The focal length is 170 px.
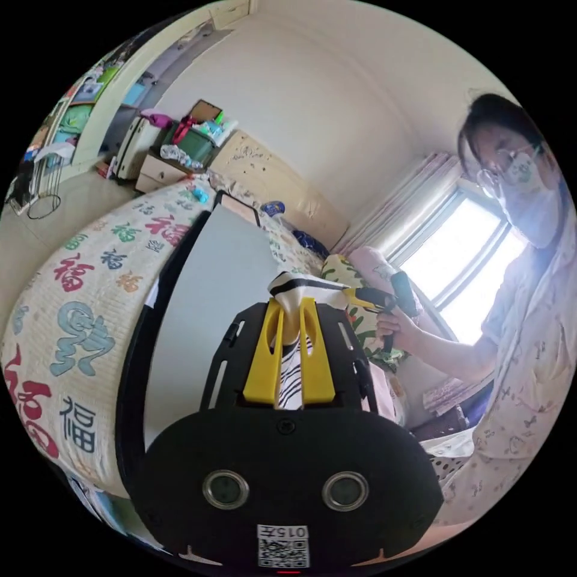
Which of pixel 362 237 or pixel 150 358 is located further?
pixel 362 237

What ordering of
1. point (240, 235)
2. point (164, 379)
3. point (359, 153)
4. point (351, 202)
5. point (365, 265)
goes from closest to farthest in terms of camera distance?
1. point (164, 379)
2. point (240, 235)
3. point (365, 265)
4. point (359, 153)
5. point (351, 202)

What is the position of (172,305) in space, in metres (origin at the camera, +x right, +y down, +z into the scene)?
(-0.343, 0.032, 0.418)

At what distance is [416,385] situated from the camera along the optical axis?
1.17 m

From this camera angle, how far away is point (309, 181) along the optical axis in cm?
217.1

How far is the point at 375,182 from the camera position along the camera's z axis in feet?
7.43

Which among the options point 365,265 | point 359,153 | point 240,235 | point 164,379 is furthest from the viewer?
point 359,153

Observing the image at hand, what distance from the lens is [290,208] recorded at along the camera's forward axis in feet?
7.52

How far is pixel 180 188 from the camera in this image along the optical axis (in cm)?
97.1

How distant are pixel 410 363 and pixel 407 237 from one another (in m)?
1.66

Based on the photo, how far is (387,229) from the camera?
1915mm

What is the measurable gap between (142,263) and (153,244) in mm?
126

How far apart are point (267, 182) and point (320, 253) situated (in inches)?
49.55

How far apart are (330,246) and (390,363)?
7.209 ft

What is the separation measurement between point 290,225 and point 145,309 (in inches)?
91.83

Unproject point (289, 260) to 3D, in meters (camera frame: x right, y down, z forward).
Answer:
(-0.009, -0.285, 1.422)

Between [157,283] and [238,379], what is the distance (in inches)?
21.00

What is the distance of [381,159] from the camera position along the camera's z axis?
6.459 feet

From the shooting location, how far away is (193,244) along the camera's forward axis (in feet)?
2.20

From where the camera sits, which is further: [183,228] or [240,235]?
[240,235]

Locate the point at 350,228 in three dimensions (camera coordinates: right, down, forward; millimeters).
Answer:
(1025, -1118, 2636)

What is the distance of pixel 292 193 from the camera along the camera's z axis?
7.125 feet
